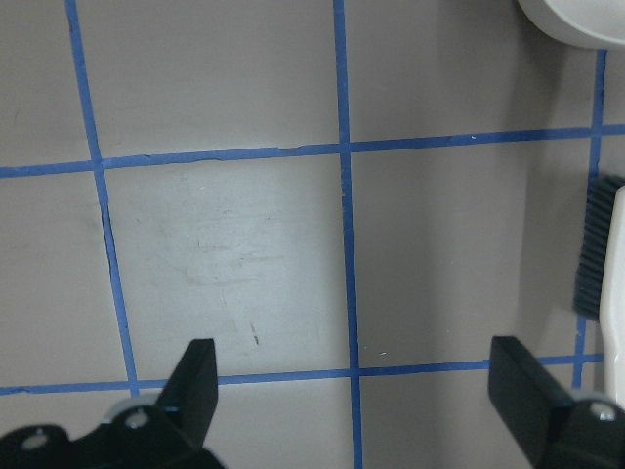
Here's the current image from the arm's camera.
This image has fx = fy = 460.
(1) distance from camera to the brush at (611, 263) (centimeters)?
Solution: 41.2 centimetres
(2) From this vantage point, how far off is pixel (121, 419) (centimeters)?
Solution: 9.8 centimetres
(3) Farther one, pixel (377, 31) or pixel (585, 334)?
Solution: pixel (585, 334)
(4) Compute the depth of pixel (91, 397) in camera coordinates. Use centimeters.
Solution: 49.5 centimetres
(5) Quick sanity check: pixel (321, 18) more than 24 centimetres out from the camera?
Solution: yes
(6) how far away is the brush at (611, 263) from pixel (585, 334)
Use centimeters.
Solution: 10.7 centimetres
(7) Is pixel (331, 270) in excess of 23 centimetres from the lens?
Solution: yes
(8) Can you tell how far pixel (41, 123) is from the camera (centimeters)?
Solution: 43.1 centimetres
